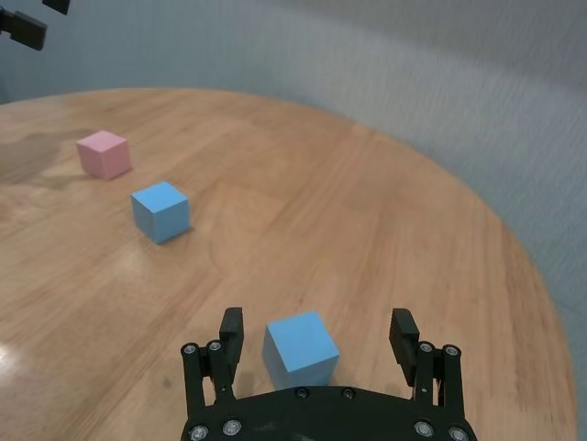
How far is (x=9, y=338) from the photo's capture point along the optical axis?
199 millimetres

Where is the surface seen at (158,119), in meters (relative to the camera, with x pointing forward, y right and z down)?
(0.439, -0.165, -0.125)

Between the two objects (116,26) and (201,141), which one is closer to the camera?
(201,141)

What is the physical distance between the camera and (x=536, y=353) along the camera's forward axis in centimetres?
23.8

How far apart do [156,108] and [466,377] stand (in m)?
0.442

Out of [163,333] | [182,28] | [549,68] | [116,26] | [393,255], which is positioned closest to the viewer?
[163,333]

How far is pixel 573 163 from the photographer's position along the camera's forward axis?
15.06 inches

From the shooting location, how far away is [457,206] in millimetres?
374

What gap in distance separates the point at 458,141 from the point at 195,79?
490 mm

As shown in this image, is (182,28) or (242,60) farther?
(182,28)

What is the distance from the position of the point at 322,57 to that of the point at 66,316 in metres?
0.450

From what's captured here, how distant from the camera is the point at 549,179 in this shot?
15.83 inches

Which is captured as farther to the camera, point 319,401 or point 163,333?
point 163,333

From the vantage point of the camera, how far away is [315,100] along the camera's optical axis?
54.6 cm

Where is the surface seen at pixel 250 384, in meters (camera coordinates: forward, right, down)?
(0.197, -0.023, 0.089)

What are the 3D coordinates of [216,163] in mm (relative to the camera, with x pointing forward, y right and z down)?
(376, -80, -61)

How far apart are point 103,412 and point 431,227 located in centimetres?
28.9

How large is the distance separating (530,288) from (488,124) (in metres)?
0.214

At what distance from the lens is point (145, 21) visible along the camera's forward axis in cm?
70.4

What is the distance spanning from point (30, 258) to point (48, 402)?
0.363 feet

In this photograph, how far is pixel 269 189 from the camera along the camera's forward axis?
0.351 metres

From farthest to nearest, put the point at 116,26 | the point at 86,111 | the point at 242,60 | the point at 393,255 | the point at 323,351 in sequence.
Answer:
1. the point at 116,26
2. the point at 242,60
3. the point at 86,111
4. the point at 393,255
5. the point at 323,351

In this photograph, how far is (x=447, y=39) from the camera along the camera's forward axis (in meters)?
0.406
